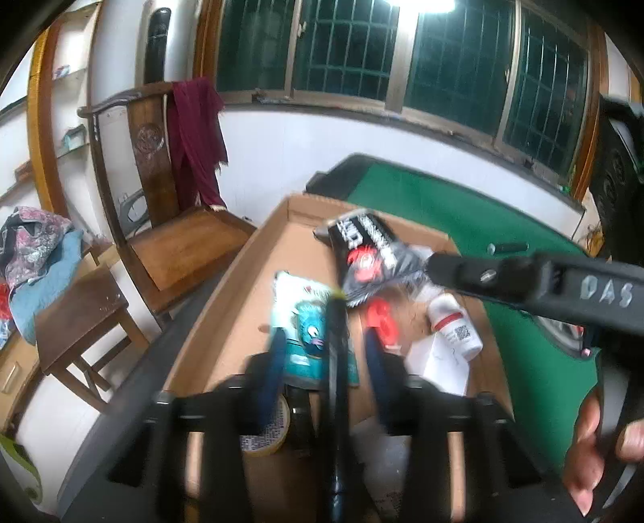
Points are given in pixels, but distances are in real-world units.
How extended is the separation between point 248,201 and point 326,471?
161.0 cm

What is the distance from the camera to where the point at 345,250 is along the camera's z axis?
0.629 feet

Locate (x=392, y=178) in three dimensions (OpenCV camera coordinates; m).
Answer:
(0.156, -0.206, 0.498)

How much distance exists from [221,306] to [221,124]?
1.523 meters

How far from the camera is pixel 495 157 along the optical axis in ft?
3.000

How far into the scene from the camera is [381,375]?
9.1 centimetres

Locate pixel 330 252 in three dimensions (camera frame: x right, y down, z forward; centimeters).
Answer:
(0.9, -2.0, 24.2)

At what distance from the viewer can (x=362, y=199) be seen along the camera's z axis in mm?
378

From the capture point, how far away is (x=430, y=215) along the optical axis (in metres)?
0.374

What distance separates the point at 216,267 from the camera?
585mm

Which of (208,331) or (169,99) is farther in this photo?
(169,99)

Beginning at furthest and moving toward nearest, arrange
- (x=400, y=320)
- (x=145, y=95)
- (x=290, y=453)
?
(x=145, y=95)
(x=400, y=320)
(x=290, y=453)

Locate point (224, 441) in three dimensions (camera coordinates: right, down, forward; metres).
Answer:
(-0.026, 0.046, 0.052)

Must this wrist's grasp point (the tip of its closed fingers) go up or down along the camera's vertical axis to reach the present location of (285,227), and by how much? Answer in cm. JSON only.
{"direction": "up", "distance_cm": 8.3}

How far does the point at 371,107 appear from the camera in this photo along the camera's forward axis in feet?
3.543

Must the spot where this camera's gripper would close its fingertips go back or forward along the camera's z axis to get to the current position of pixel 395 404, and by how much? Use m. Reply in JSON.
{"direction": "back", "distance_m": 0.057}

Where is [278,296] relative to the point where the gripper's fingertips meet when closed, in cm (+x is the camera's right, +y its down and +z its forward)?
(-2.6, -2.1, 1.6)

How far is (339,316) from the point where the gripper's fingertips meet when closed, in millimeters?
18

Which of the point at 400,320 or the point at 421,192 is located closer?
the point at 400,320

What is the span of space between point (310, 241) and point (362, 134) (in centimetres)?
109.4

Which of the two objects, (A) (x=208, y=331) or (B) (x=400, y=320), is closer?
(A) (x=208, y=331)

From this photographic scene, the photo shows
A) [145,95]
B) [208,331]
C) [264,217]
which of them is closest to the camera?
[208,331]

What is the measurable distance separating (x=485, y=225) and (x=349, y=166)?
0.314 metres

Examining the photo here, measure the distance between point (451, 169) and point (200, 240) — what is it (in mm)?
1169

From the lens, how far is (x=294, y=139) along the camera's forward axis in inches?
47.05

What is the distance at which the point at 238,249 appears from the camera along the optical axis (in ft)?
2.118

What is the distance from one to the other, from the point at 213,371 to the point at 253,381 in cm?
6.6
